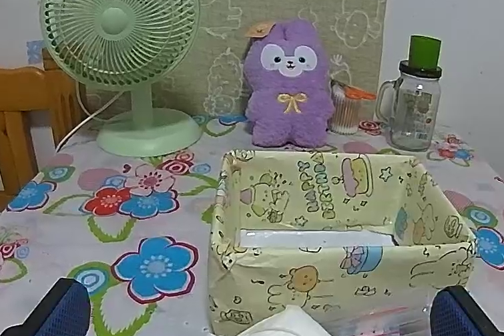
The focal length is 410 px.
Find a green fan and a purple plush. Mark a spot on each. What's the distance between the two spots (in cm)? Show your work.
Green fan: pixel (118, 10), depth ≈ 45.8 cm
Purple plush: pixel (285, 64), depth ≈ 63.8 cm
Gap across the image ≈ 21.6 cm
Depth gap = 63.8 - 45.8 = 18.0 cm
Distance = √(gap across the image² + depth gap²) = √(21.6² + 18.0²) = 28.1 cm
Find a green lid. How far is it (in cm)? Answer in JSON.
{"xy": [422, 46], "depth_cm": 59.2}
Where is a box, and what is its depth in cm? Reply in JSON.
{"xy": [388, 194], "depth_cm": 40.9}
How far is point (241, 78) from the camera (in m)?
0.744
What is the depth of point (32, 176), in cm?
77.6
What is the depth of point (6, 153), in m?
0.754
